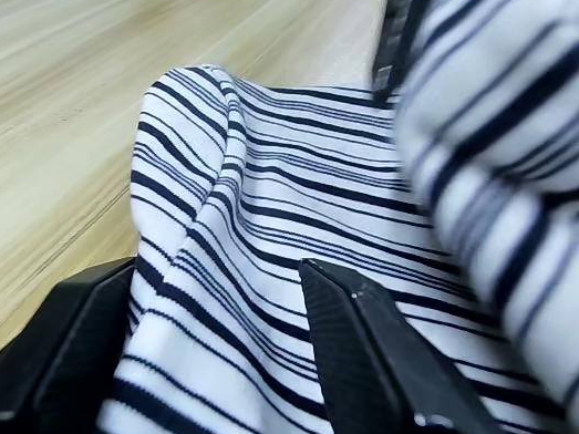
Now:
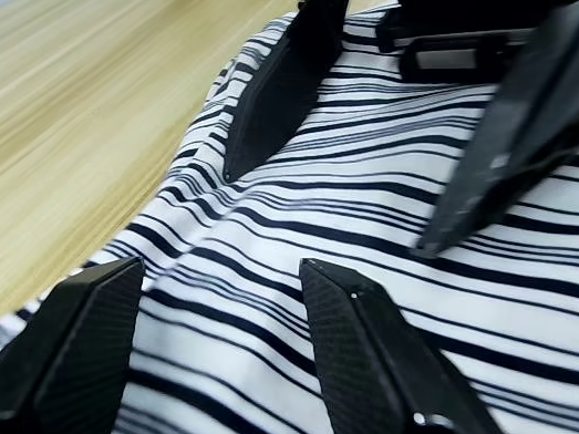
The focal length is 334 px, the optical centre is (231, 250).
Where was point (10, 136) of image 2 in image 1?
out of view
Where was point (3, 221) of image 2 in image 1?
out of view
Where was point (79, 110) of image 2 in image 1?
[14, 120]
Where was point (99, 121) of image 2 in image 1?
[35, 136]
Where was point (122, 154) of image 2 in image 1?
[57, 178]
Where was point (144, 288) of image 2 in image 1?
hidden
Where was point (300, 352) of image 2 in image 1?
out of view
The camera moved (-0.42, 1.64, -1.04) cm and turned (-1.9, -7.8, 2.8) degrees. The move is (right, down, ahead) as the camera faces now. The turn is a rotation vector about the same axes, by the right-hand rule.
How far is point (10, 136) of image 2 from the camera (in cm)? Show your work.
Match in image 1: out of view, so can't triangulate
Depth by eye ≈ 24.8 cm
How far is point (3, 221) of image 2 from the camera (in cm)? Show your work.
Match in image 1: out of view, so can't triangulate
Depth by eye ≈ 17.7 cm
